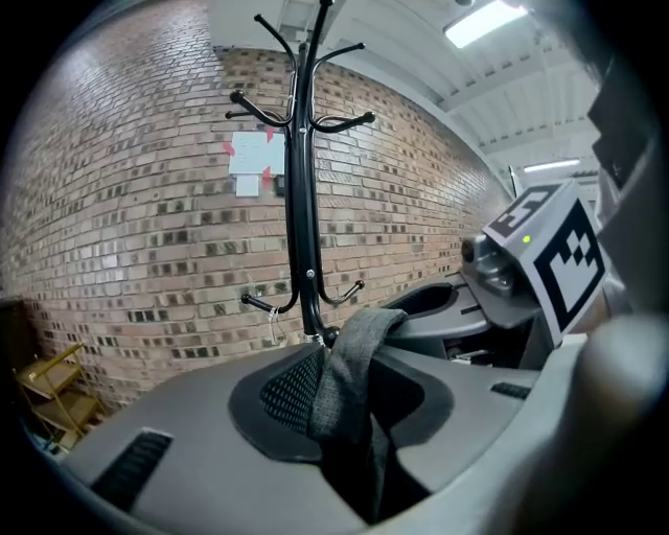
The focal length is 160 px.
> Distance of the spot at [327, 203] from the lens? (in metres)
0.671 m.
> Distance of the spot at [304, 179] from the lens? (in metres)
0.237 m.
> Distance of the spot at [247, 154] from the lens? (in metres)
0.508 m.
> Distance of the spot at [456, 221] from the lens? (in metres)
1.151 m.
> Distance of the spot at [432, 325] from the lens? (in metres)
0.087 m.
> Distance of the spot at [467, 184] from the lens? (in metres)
1.268 m.
